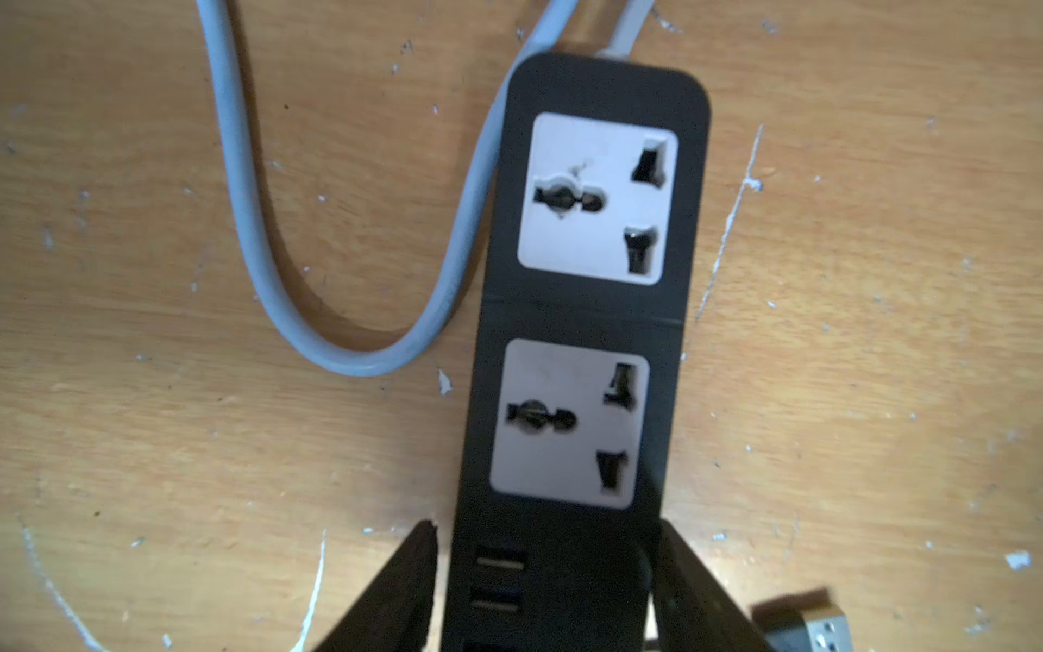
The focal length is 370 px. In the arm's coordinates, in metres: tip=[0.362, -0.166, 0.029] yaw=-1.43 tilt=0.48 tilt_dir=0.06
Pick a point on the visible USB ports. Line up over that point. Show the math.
Visible USB ports: at (501, 563)
Going straight down, the gripper lands at: (535, 537)
Error right in the image ≈ -0.009 m
Error up in the image ≈ 0.002 m
Image right, in the arm's axes = (cos(yaw), sin(yaw)) = (cos(-1.43), sin(-1.43)) = (0.140, -0.990)
Image up, in the arm's axes = (-sin(yaw), cos(yaw)) = (0.990, 0.140)
Move = error right * image right + error up * image up = -0.009 * (0.140, -0.990) + 0.002 * (0.990, 0.140) = (0.001, 0.009) m
New position = tip + move = (0.362, -0.166) + (0.001, 0.009) = (0.363, -0.157) m
Distance to move = sqrt(0.001^2 + 0.009^2) = 0.009 m
Already lined up (within 0.02 m)? 0.009 < 0.02, so yes
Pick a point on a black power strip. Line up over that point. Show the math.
Black power strip: at (588, 315)
Going straight down, the gripper lands at: (535, 537)
Error right in the image ≈ 0.012 m
Error up in the image ≈ 0.054 m
Image right, in the arm's axes = (cos(yaw), sin(yaw)) = (cos(-1.43), sin(-1.43)) = (0.140, -0.990)
Image up, in the arm's axes = (-sin(yaw), cos(yaw)) = (0.990, 0.140)
Move = error right * image right + error up * image up = 0.012 * (0.140, -0.990) + 0.054 * (0.990, 0.140) = (0.055, -0.004) m
New position = tip + move = (0.362, -0.166) + (0.055, -0.004) = (0.417, -0.170) m
Distance to move = sqrt(0.055^2 + (-0.004)^2) = 0.055 m
Already lined up (within 0.02 m)? 0.055 >= 0.02, so no
